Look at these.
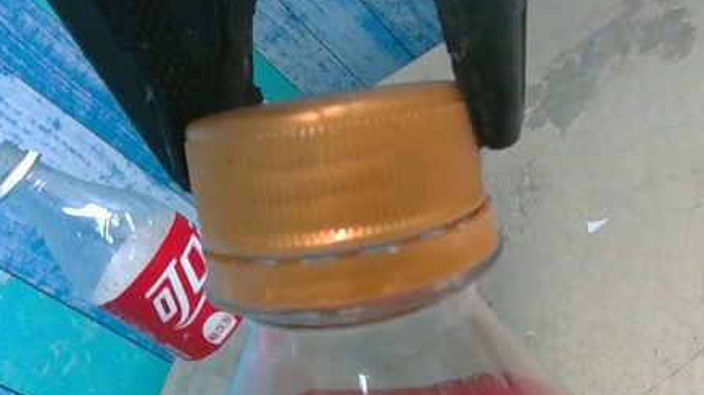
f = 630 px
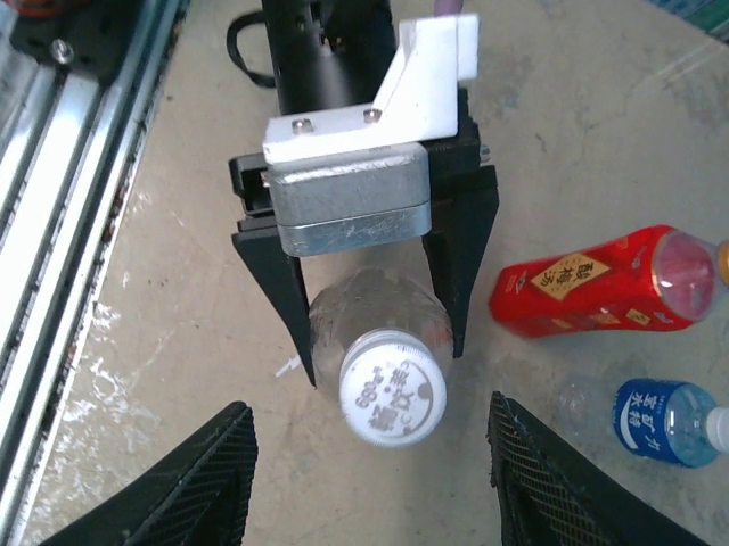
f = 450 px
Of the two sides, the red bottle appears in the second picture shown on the right.
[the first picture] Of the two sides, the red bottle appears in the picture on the left.
